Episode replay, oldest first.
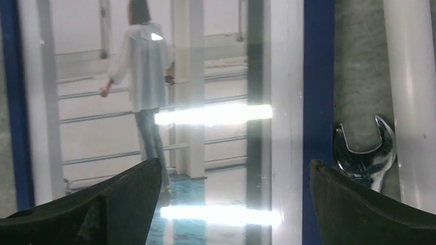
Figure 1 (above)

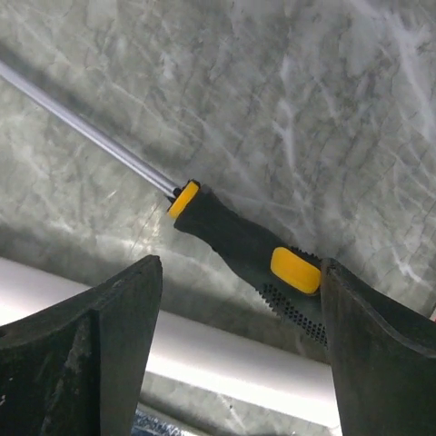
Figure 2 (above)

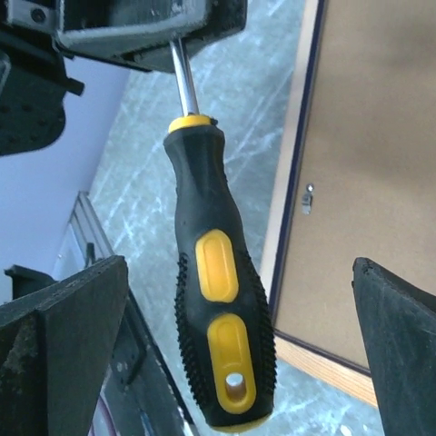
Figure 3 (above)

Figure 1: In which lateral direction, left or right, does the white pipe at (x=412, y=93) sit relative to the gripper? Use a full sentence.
The white pipe at (x=412, y=93) is positioned to the gripper's right.
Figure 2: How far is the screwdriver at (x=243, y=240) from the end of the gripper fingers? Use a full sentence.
The separation between the fingertips and the screwdriver at (x=243, y=240) measures 11 millimeters.
